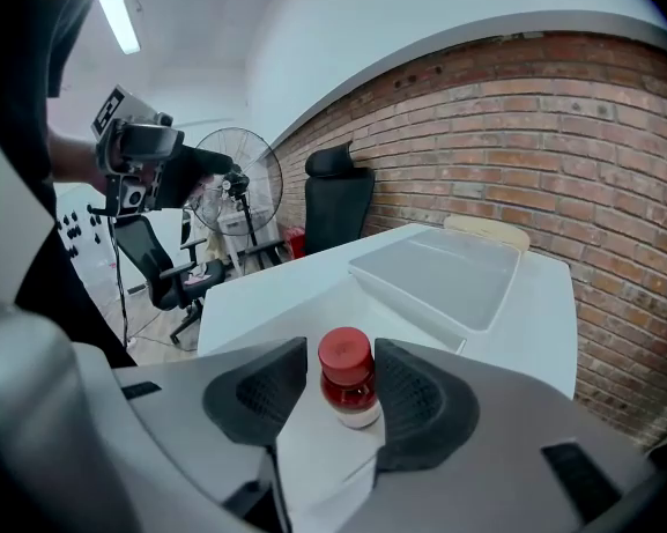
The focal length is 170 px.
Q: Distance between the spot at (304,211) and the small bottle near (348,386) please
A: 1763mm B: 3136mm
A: A: 1763mm
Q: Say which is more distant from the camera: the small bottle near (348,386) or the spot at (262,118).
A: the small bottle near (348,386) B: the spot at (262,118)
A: B: the spot at (262,118)
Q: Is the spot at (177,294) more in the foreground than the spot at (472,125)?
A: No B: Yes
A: A: No
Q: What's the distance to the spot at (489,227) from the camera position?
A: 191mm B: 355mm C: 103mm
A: B: 355mm
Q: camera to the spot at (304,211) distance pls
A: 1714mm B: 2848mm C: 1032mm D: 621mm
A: A: 1714mm
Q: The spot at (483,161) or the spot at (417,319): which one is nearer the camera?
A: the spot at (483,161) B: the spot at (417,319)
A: B: the spot at (417,319)
